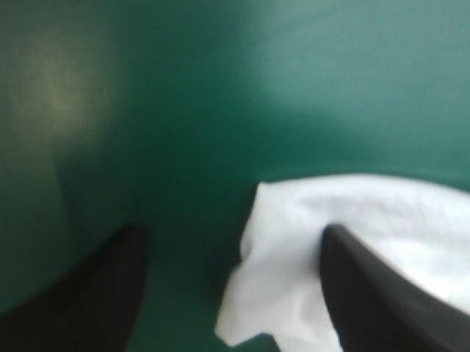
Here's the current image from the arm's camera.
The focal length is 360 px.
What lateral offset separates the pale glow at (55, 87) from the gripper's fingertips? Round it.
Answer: 2 in to the left, more or less.
